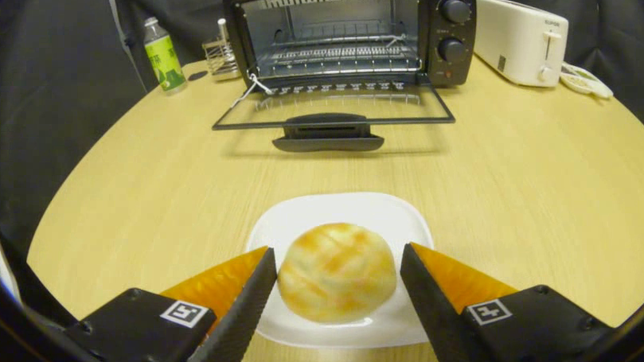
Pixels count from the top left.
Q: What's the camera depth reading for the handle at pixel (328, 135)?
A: In camera coordinates, the handle at pixel (328, 135) has a depth of 26.1 cm.
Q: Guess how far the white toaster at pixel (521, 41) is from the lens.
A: Relative to the camera, the white toaster at pixel (521, 41) sits at a depth of 25.9 cm.
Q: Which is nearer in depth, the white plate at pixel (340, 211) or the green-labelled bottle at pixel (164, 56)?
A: Of the two, the white plate at pixel (340, 211) and the green-labelled bottle at pixel (164, 56), the one nearest the camera is the white plate.
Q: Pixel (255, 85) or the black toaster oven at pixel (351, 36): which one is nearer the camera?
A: Between pixel (255, 85) and the black toaster oven at pixel (351, 36), the lens is nearest to pixel (255, 85).
